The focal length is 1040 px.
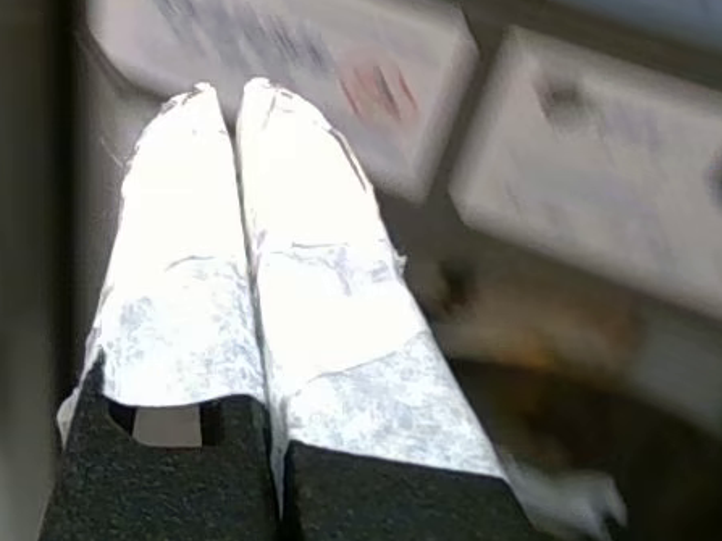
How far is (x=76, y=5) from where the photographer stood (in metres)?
0.588

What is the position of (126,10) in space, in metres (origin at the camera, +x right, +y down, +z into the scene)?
(-0.116, -0.130, 0.507)

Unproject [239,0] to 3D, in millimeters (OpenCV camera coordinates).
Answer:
(-55, -124, 474)

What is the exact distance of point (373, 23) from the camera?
459 mm

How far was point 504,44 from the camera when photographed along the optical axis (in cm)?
44.5

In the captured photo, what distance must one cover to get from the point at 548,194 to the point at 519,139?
0.106 ft

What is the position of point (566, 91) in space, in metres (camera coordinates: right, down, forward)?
(0.082, -0.075, 0.454)

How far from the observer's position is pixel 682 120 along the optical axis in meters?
0.448

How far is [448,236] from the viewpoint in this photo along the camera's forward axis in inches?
21.15

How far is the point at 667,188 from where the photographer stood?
47.5cm

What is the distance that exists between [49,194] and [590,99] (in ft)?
1.313

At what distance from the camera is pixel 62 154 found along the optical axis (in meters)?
0.681

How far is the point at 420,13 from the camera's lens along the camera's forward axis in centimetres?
44.7

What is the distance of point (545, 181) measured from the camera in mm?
493
